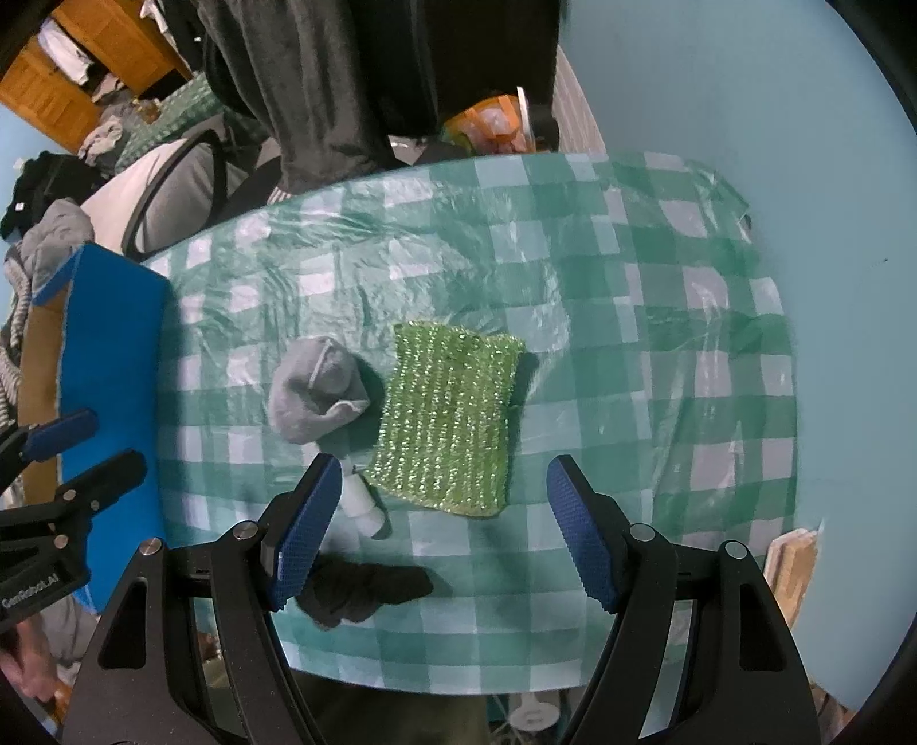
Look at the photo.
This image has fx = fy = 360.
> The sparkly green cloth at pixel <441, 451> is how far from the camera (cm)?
It's about 19.3 centimeters away.
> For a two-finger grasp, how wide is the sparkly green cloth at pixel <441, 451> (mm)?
I'd estimate 71 millimeters.
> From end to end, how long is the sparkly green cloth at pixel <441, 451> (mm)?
I'd guess 105 millimeters.
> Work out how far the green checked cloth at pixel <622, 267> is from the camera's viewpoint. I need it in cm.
Close to 20.0 centimeters.
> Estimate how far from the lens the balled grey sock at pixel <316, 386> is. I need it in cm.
18.1 centimeters, roughly.
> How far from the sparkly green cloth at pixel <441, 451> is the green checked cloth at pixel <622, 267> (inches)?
6.3 inches or so.
